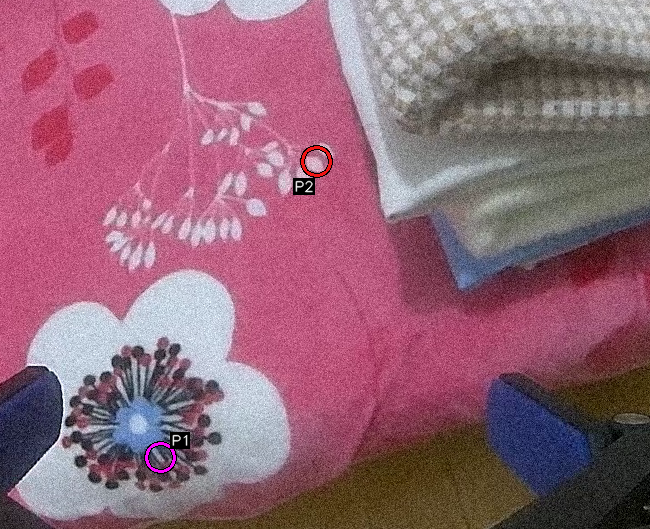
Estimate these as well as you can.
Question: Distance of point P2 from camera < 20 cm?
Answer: No

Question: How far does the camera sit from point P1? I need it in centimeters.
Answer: 50.0 cm

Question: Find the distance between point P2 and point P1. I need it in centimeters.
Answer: 27.4 cm

